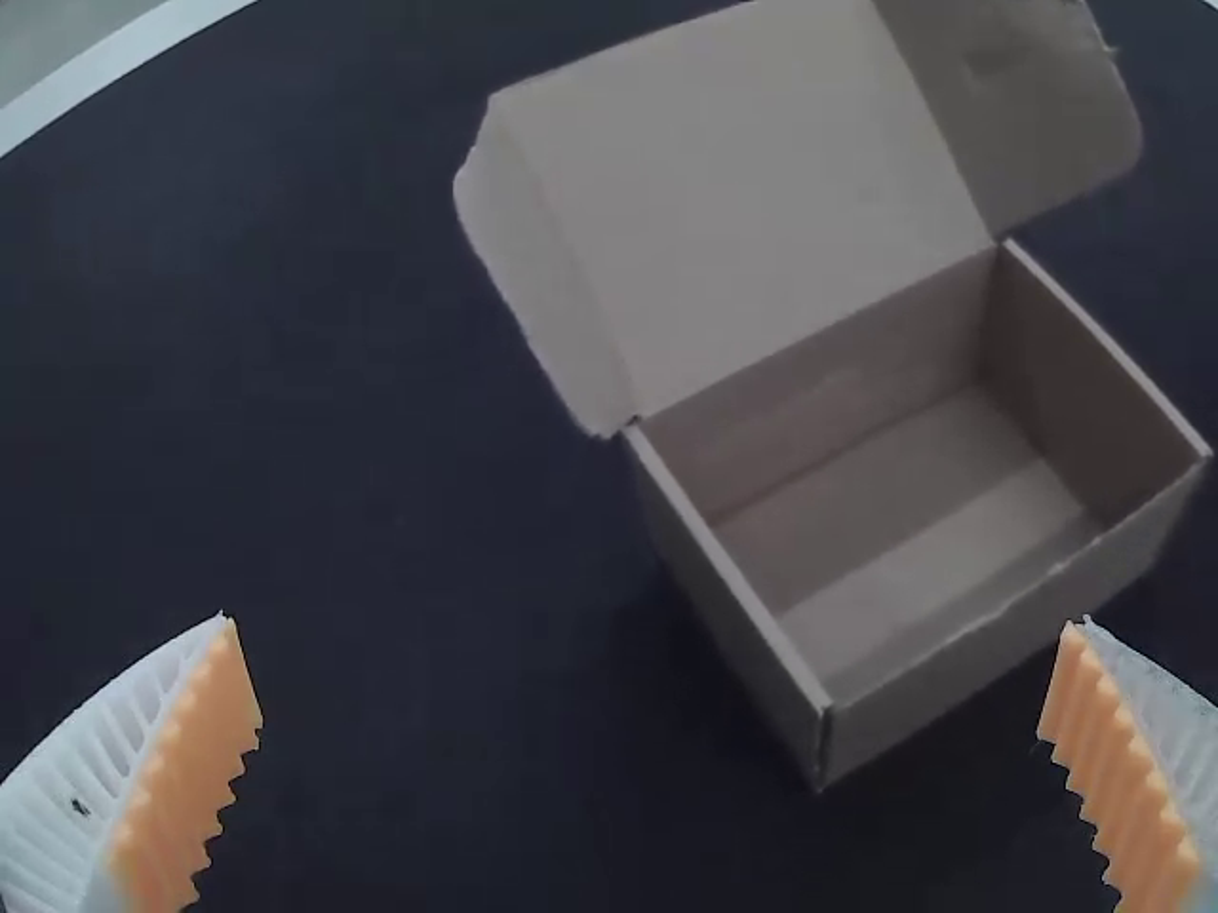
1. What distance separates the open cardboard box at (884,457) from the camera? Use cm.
About 44.7 centimeters from the camera.
